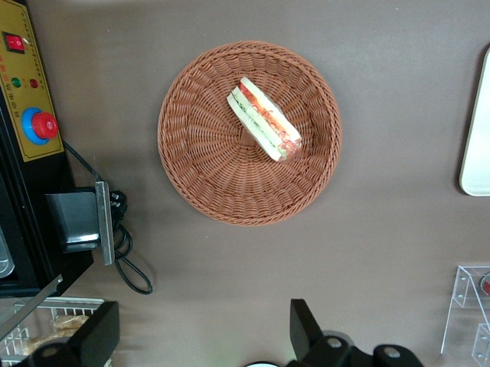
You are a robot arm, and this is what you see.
Hey, quick one: is the sandwich or the round wicker basket near x=199, y=191 the smaller object in real life? Format: JSON
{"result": "sandwich"}
Ignoring left and right, is the sandwich up or down from the round wicker basket near x=199, y=191 in the picture? Format: JSON
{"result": "up"}
